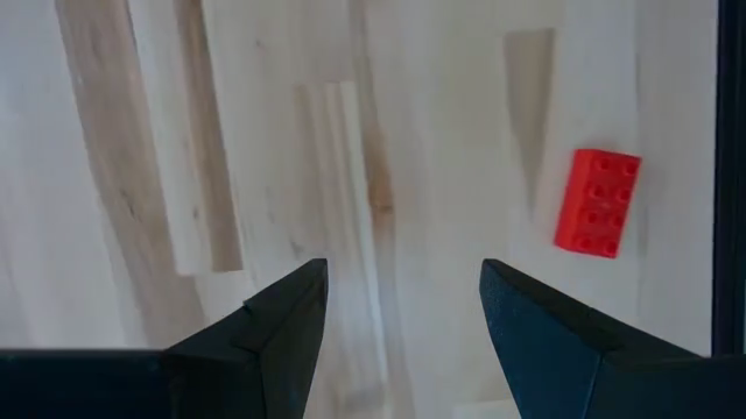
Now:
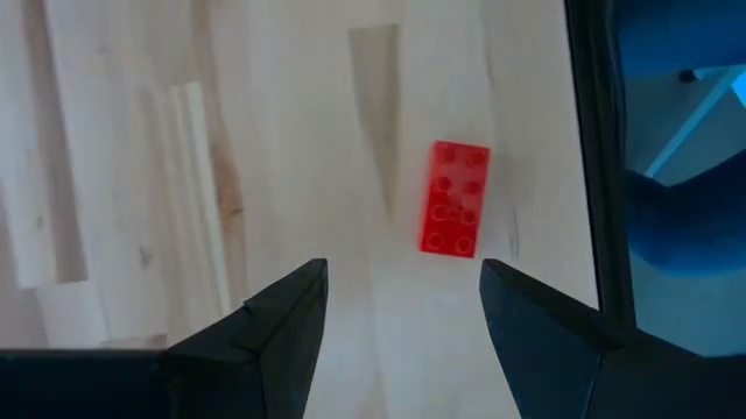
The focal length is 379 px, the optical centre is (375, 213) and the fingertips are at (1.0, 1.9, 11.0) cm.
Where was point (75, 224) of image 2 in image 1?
[229, 216]
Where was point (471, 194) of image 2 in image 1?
[621, 201]
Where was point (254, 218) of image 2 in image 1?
[403, 215]
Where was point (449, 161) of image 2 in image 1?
[603, 169]
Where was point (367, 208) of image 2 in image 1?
[509, 208]
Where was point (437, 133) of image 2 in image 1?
[585, 140]
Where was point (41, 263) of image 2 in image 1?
[198, 252]
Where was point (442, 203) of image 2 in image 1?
[593, 208]
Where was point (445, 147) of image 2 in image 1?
[600, 156]
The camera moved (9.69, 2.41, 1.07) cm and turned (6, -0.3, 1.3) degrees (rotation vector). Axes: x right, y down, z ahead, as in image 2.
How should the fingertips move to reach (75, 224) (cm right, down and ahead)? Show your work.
Same point in image 1: (229, 216)
Lens distortion: small
Corrected for the turn = (229, 216) rotated by (-6, 0.3, -1.3) degrees = (231, 259)
Parallax in x = 231 - 75 = 156 px
Pixels from centre = 231 - 375 = -144 px
Depth = (focal length * move right - pixels from centre * move ahead) / parallax = (379 * 9.69 - (-144) * 1.07) / 156 = (3672.51 - (-154.08)) / 156 = 3826.59 / 156 = 24.5 cm
Right of the camera ~ -19.7 cm
Down from the camera ~ 0.7 cm
From the fingertips = (right, down, depth) - fingertips = (-19.7, 0.7, 24.5) - (1.0, 1.9, 11.0) = (-20.7, -1.2, 13.5) cm
Would the fingertips close on that exact spot? no
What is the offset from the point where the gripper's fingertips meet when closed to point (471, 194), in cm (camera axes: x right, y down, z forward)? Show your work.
Same point in image 1: (621, 201)
Lens distortion: small
Corrected for the turn = (621, 201) rotated by (-6, 0.3, -1.3) degrees = (624, 235)
Parallax in x = 624 - 471 = 153 px
Pixels from centre = 624 - 375 = 249 px
Depth = (focal length * move right - pixels from centre * move ahead) / parallax = (379 * 9.69 - 249 * 1.07) / 153 = (3672.51 - 266.43) / 153 = 3406.08 / 153 = 22.3 cm
Right of the camera = (x - centre x) * depth / focal length = (471 - 375) * 22.3 / 379 = 5.6 cm
Down from the camera = (y - centre y) * depth / focal length = (194 - 213) * 22.3 / 379 = -1.1 cm
From the fingertips = (right, down, depth) - fingertips = (5.6, -1.1, 22.3) - (1.0, 1.9, 11.0) = (4.6, -3.0, 11.3) cm
Would the fingertips close on that exact spot? no
